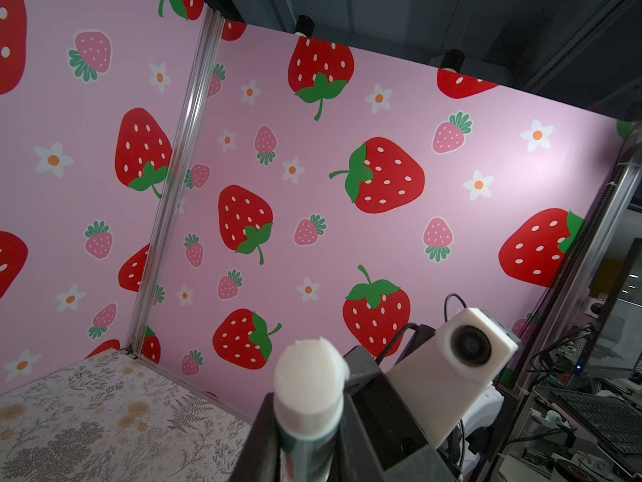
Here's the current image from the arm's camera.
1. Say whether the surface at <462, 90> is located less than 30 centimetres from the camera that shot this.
no
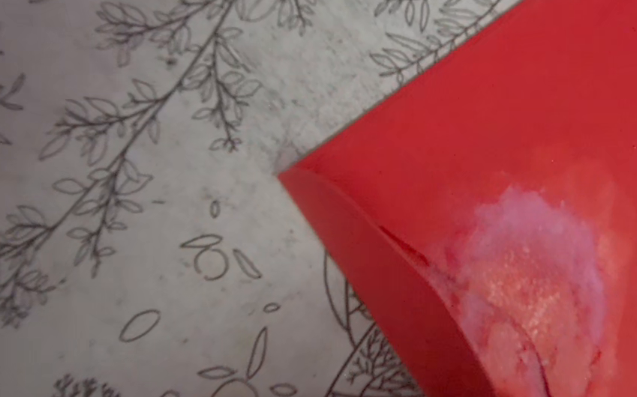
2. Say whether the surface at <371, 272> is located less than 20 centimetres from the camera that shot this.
yes
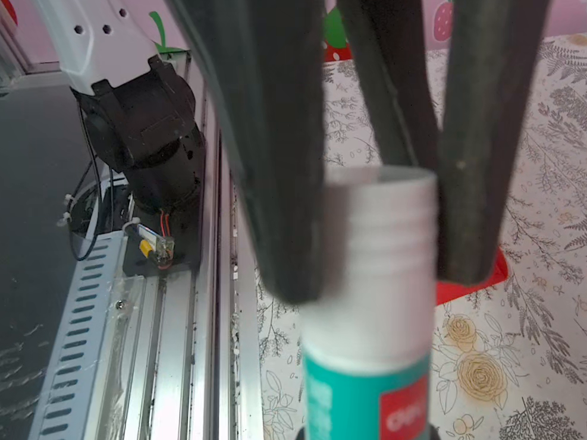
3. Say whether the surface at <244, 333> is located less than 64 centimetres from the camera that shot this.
yes
